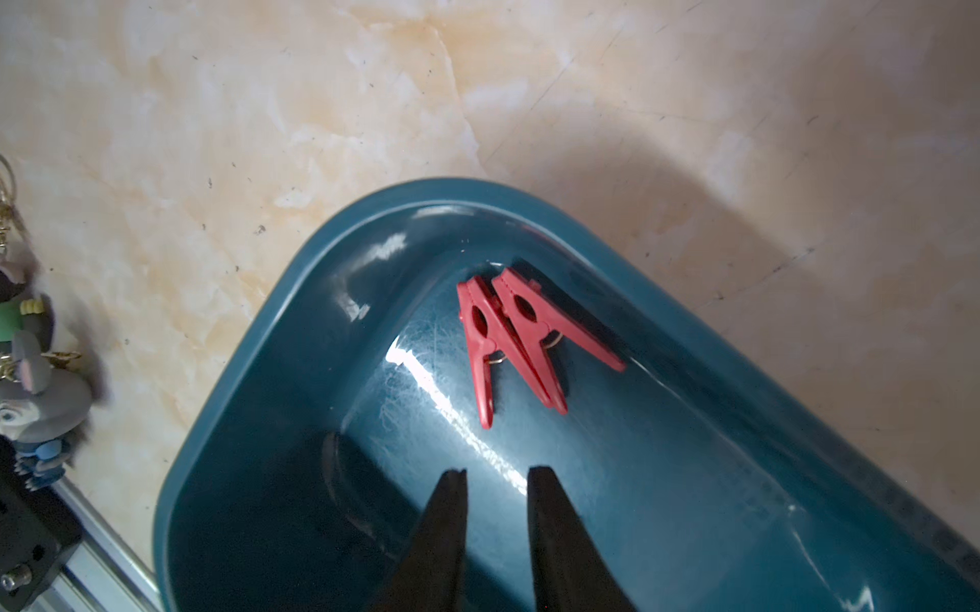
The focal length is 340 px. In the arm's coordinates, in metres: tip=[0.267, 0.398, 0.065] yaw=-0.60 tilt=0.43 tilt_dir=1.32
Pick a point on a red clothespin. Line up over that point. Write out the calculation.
Red clothespin: pixel (539, 320)
Where the gripper would land: (511, 422)
Gap right in the image ≈ 0.011 m
Gap up in the image ≈ 0.042 m
Image right, in the arm's axes = (cos(yaw), sin(yaw)) = (cos(-0.60), sin(-0.60)) = (0.825, -0.565)
Image up, in the arm's axes = (-sin(yaw), cos(yaw)) = (0.565, 0.825)
Move = gap right · image right + gap up · image up = 0.011 · (0.825, -0.565) + 0.042 · (0.565, 0.825) = (0.033, 0.028) m
Target = tip + move = (0.267, 0.398) + (0.033, 0.028) = (0.300, 0.426) m
Distance to move = √(0.033² + 0.028²) = 0.043 m
Lined up already (within 0.02 m)? 0.043 ≥ 0.02, so no
